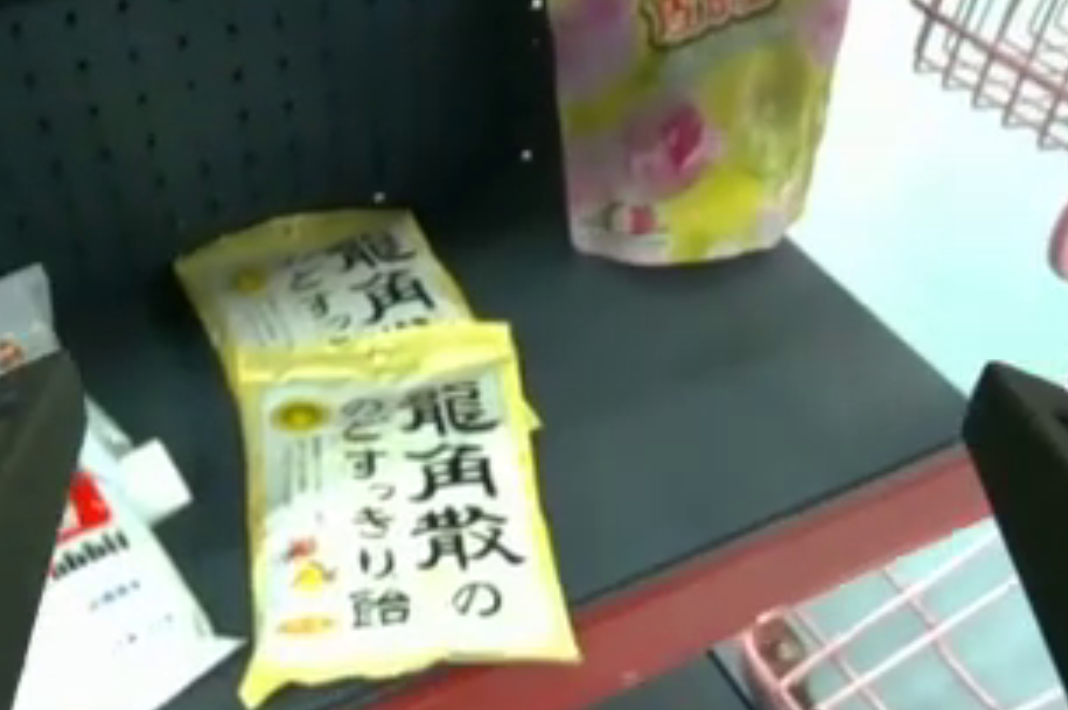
Q: Suppose the cart is dragged straight away from the yellow candy packet @ [397, 533]. Which way does it move in the camera's view, left or right? Return JSON.
A: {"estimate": "right"}
Q: Would shifting the cart to the left, in the camera's view, reduce its clearance from the yellow candy packet @ [397, 533]? Return JSON.
A: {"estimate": "yes"}
